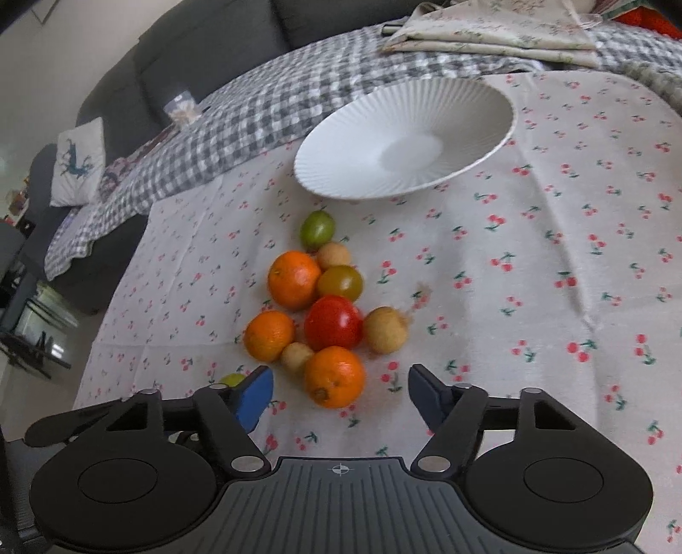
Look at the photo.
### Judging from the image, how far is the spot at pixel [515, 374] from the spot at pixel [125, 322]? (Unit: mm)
449 mm.

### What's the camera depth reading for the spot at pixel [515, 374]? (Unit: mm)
149 mm.

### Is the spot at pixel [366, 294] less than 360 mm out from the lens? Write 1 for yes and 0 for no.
1

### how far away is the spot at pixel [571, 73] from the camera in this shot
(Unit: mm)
229 mm.

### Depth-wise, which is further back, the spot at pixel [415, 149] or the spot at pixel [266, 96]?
The spot at pixel [266, 96].

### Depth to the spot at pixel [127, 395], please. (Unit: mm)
286 mm.

